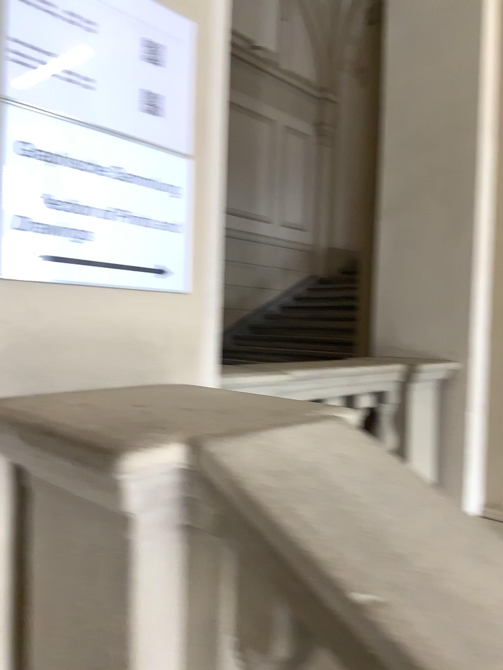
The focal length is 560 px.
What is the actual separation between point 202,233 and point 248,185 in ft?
0.61

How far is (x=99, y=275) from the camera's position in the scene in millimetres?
1102

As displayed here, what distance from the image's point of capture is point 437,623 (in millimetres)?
473

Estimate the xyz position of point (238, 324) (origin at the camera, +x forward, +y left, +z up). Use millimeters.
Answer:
(1317, 28, 7)

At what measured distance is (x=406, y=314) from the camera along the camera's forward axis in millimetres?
2941

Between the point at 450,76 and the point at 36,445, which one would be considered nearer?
the point at 36,445

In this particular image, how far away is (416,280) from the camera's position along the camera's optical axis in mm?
2922

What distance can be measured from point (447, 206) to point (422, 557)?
2737 millimetres

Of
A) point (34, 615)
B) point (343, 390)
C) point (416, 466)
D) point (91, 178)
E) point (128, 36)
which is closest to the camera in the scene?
point (34, 615)

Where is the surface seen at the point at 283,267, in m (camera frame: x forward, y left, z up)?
(1.46, -0.08, 0.16)

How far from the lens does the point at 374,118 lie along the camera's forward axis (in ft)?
9.97

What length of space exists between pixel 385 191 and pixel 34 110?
2305mm

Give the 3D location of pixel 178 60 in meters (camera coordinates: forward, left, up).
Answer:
(1.36, 0.18, 0.65)

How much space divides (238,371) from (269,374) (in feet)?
0.60

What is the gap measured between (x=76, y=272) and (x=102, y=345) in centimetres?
16

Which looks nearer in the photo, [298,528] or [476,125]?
[298,528]

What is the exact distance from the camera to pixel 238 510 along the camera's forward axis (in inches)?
22.9

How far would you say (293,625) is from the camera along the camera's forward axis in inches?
26.9

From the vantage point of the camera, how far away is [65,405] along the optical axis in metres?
0.78

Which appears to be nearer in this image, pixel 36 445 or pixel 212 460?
pixel 212 460

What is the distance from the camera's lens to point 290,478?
595 mm

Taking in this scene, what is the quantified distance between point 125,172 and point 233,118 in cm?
30

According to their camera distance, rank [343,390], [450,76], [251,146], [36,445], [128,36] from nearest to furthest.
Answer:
[36,445]
[128,36]
[251,146]
[343,390]
[450,76]
